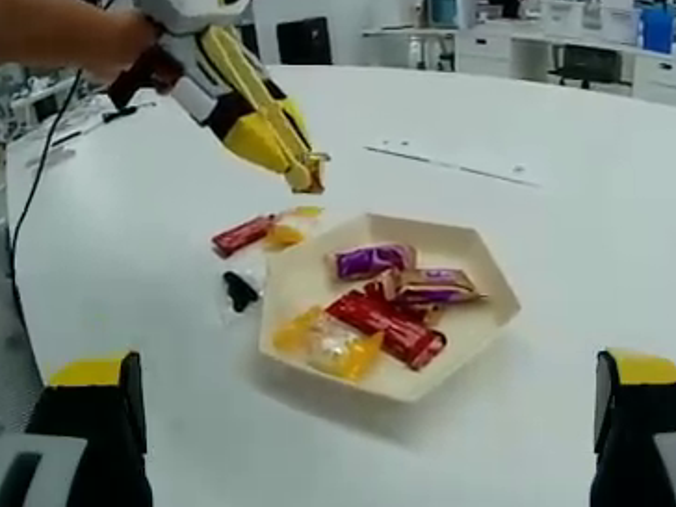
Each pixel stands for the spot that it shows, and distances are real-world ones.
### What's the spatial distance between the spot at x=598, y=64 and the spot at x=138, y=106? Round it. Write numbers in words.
three hundred twenty centimetres

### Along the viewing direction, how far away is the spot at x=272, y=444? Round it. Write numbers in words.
twenty-five centimetres

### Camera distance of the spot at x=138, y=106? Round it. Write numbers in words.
one hundred twenty-seven centimetres

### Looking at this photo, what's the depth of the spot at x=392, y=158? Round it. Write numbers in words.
fifty-nine centimetres

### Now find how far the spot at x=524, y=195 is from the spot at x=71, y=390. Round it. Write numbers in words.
forty-nine centimetres

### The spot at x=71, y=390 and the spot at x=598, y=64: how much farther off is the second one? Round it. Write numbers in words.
two hundred twenty-six centimetres

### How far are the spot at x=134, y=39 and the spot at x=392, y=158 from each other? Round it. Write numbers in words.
forty-three centimetres

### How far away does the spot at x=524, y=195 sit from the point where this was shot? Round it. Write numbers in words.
forty-five centimetres

